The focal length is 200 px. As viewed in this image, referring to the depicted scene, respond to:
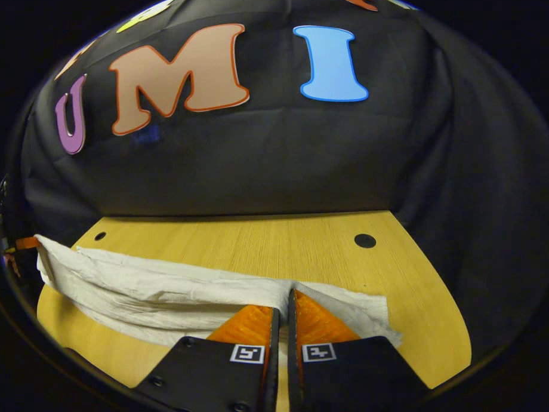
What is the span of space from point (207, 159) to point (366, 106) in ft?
1.34

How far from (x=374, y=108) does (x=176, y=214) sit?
63.3 centimetres

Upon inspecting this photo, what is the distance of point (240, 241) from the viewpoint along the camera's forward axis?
1.522 feet

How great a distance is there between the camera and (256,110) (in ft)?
1.24

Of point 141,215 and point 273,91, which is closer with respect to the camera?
point 273,91

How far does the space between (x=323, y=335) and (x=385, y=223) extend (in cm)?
48.8

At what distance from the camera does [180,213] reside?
528 millimetres

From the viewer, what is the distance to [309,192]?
485mm

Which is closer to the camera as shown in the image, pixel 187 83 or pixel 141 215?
pixel 187 83

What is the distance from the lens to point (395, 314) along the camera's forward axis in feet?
0.75

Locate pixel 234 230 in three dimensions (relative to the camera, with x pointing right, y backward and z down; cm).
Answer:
(-10.8, -50.9, 7.4)

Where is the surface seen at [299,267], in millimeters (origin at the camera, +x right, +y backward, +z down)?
(50, -371, 141)

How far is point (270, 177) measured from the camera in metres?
0.46

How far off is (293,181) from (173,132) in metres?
0.33

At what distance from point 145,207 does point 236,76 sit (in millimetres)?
487

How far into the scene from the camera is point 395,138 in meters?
0.40

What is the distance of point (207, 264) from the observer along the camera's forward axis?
1.282 ft

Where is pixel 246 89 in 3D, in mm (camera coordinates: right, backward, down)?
(-66, -350, -290)

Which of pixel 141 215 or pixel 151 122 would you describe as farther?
pixel 141 215

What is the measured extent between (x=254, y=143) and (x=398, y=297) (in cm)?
47.3

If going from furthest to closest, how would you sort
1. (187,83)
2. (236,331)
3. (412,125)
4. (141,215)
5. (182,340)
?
(141,215) > (412,125) > (187,83) > (236,331) > (182,340)

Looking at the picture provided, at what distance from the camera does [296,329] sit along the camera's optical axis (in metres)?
0.09

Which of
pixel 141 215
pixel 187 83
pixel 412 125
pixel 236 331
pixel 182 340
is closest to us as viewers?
pixel 182 340
